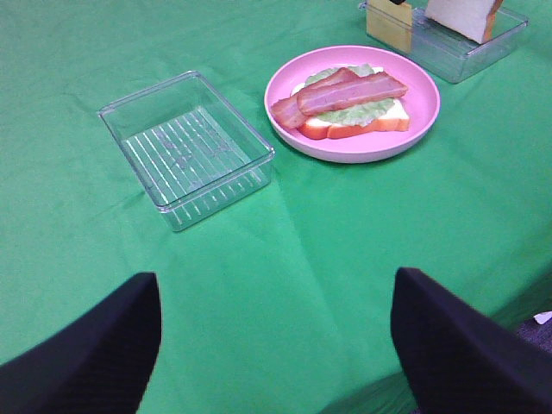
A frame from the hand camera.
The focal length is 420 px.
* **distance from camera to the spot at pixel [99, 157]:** 524 millimeters
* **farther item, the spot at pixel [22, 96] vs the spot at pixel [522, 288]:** The spot at pixel [22, 96]
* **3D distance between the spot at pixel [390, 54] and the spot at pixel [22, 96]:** 519 millimeters
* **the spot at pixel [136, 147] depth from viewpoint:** 530 millimeters
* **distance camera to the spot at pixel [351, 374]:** 344 millimeters
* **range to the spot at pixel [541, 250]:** 412 millimeters
